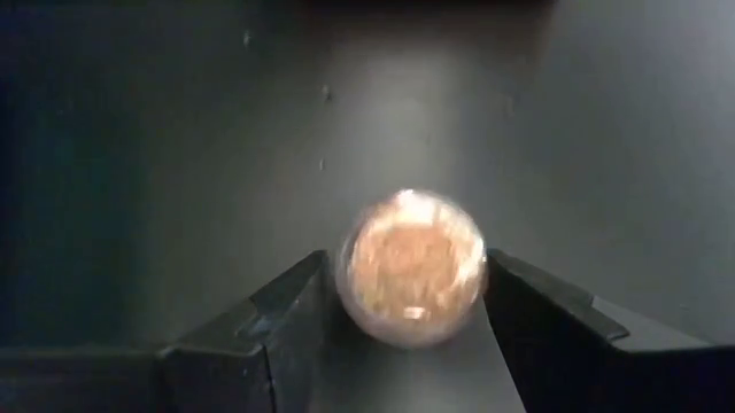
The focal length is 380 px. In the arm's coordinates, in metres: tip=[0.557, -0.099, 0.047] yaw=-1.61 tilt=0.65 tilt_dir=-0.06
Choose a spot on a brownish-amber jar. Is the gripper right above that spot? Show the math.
Brownish-amber jar: at (411, 266)
Going straight down, the gripper lands at: (402, 268)
Gap right in the image ≈ 0.001 m
Gap up in the image ≈ -0.001 m
Image right, in the arm's axes = (cos(yaw), sin(yaw)) = (cos(-1.61), sin(-1.61)) = (-0.039, -0.999)
Image up, in the arm's axes = (-sin(yaw), cos(yaw)) = (0.999, -0.039)
Move = gap right × image right + gap up × image up = 0.001 × (-0.039, -0.999) + (-0.001) × (0.999, -0.039) = (-0.001, -0.001) m
Target = tip + move = (0.557, -0.099) + (-0.001, -0.001) = (0.556, -0.100) m
Distance to move = √((-0.001)² + (-0.001)²) = 0.001 m
Lined up (within 0.02 m)? 0.001 < 0.02, so yes
